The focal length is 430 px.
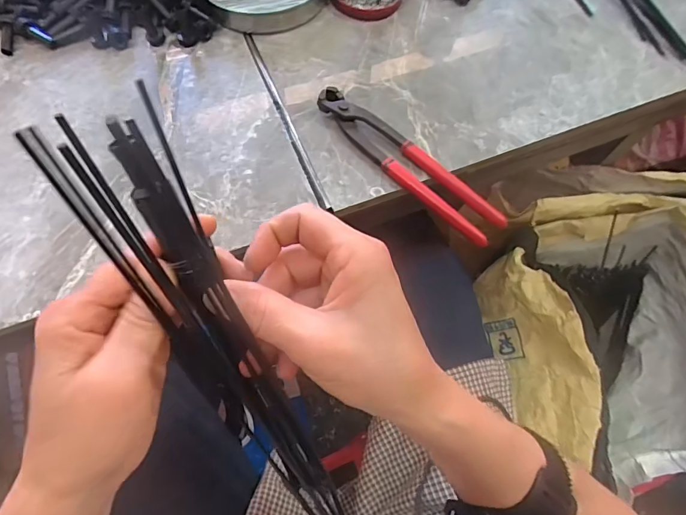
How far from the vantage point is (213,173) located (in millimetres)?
388

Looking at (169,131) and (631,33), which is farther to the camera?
(631,33)

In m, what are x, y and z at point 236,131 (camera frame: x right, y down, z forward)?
(-0.100, -0.118, 0.403)

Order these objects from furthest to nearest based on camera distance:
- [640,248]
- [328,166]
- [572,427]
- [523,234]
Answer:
1. [640,248]
2. [523,234]
3. [572,427]
4. [328,166]

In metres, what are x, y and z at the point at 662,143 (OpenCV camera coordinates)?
(0.900, -0.321, 1.211)

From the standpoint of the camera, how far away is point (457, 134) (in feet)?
1.348

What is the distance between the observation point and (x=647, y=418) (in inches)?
23.88

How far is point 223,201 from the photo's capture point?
37.3cm

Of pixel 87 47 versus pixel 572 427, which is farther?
pixel 572 427

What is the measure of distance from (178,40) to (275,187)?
202 mm

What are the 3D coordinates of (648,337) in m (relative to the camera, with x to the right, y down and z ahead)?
(0.460, 0.120, 0.649)

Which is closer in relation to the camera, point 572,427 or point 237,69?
point 237,69

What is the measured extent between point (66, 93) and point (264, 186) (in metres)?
0.217

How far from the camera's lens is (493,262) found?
61.5 cm

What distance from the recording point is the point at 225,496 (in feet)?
1.433

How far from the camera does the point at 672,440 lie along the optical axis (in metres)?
0.577

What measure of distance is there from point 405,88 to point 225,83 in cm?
17.9

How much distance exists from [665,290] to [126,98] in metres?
0.750

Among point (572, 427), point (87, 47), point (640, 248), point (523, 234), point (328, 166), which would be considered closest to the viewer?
point (328, 166)

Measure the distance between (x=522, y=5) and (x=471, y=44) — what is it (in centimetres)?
9.1

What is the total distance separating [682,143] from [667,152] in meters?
0.040

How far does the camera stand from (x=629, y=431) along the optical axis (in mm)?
613

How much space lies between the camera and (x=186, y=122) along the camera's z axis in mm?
404
